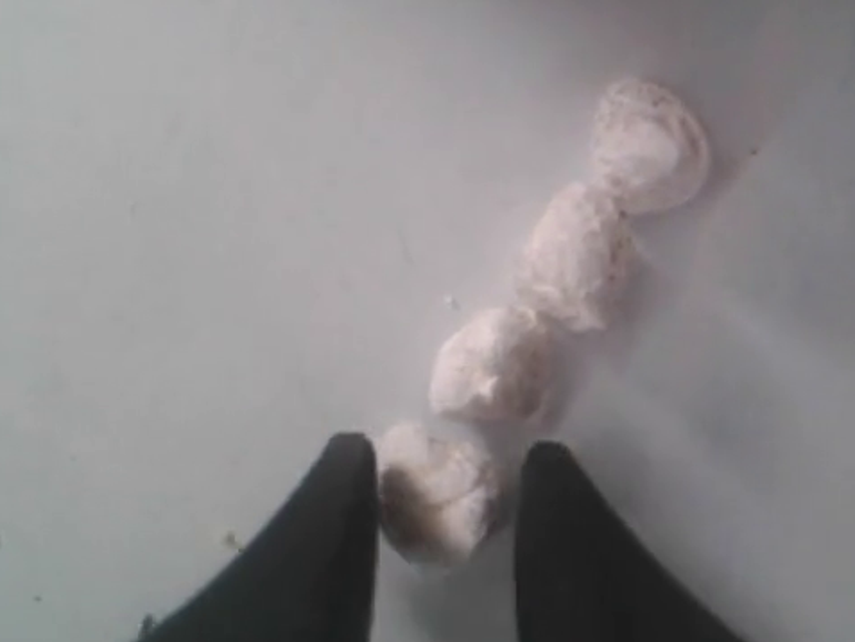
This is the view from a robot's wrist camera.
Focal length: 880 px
is the small white crumb at (495, 366) over 0.007 metres wide
yes
